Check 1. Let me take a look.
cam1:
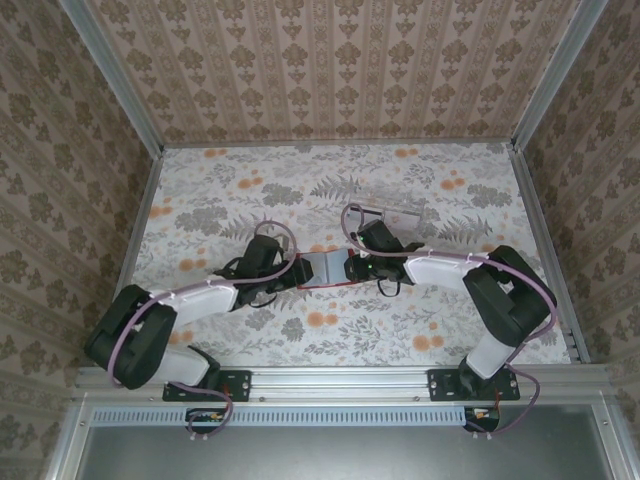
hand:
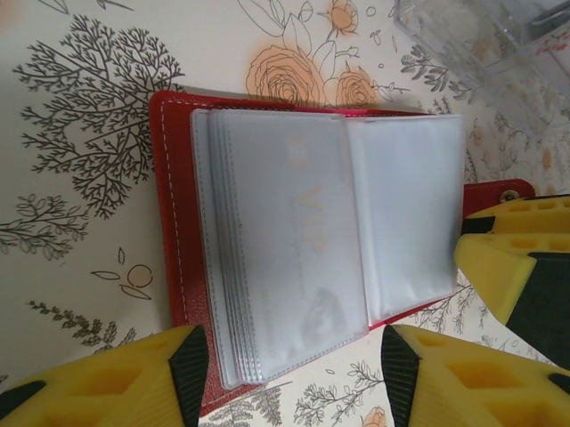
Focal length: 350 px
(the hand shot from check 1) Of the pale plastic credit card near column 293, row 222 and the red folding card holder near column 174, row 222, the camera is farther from the pale plastic credit card.
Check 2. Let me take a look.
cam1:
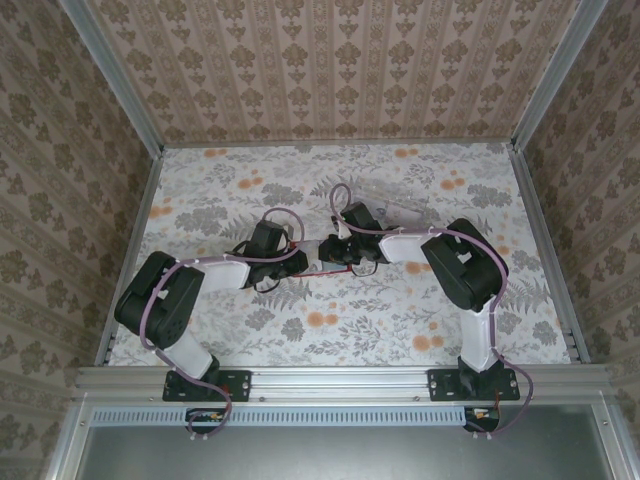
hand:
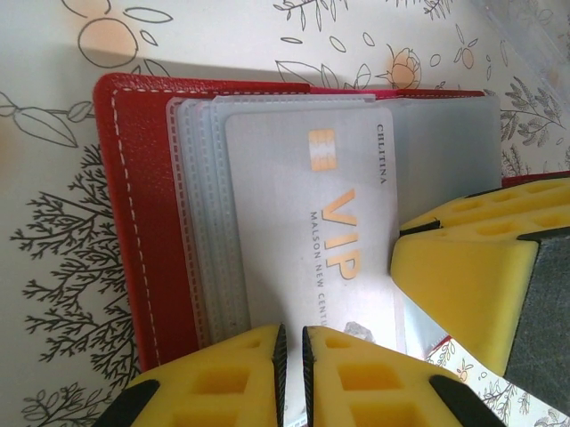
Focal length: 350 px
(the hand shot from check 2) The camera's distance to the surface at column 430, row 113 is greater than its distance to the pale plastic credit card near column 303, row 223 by 30 millimetres.
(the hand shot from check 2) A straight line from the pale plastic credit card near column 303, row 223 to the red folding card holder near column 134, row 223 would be 42 millimetres long.
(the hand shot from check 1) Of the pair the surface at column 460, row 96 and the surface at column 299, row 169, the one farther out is the surface at column 460, row 96.
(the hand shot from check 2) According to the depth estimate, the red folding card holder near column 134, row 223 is 75 millimetres from the camera.
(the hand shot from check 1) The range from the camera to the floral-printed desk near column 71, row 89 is 99 millimetres.
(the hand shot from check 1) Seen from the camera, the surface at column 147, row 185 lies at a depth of 110 millimetres.
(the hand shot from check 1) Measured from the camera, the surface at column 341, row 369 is 157 millimetres away.
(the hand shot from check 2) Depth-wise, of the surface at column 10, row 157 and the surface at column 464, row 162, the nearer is the surface at column 10, row 157.
